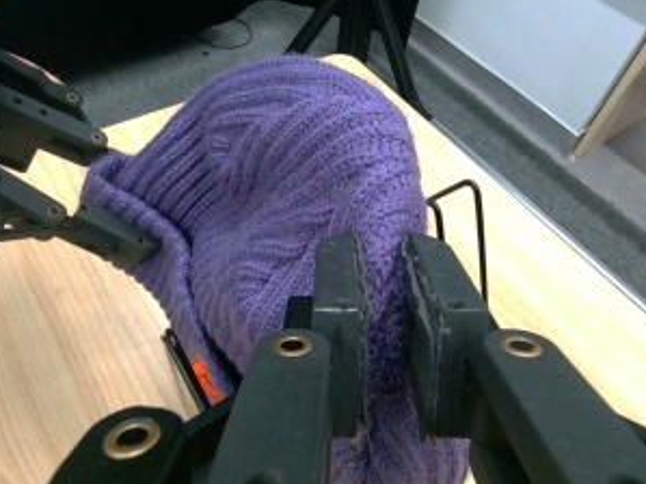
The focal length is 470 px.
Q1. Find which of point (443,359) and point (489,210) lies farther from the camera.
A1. point (489,210)

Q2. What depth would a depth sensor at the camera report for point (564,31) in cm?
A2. approximately 124.2 cm

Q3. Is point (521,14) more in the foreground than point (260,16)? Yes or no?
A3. yes

